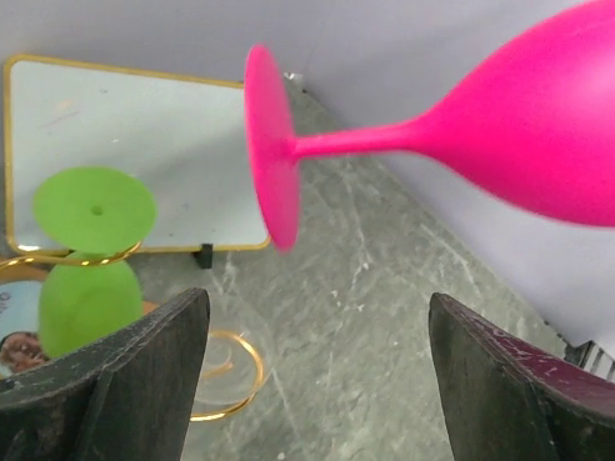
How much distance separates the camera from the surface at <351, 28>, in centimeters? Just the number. 85
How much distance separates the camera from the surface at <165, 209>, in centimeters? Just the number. 59
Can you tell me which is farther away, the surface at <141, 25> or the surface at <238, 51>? surface at <238, 51>
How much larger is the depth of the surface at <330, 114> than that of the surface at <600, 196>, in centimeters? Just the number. 81
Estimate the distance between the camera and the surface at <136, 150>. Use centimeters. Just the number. 57
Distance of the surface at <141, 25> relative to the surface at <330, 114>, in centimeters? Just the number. 43
